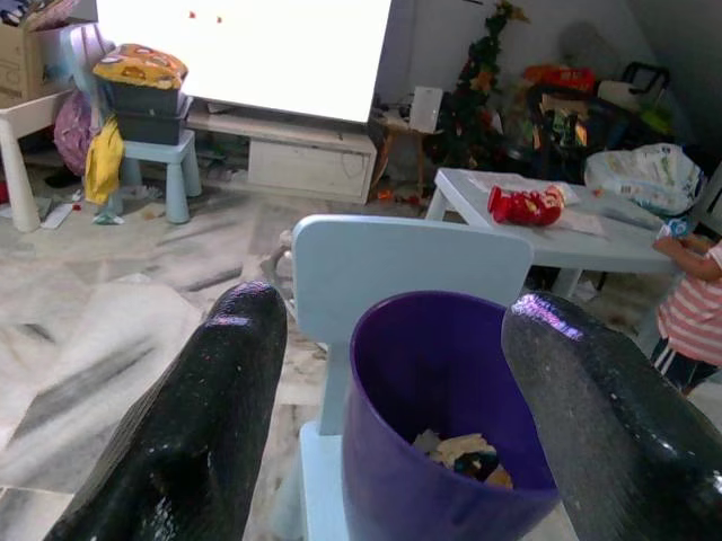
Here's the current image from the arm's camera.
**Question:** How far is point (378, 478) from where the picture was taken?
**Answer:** Its depth is about 456 mm.

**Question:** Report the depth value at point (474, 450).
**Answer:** Roughly 638 mm.

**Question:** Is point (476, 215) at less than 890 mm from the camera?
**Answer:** No

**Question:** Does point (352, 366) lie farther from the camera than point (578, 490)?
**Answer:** Yes

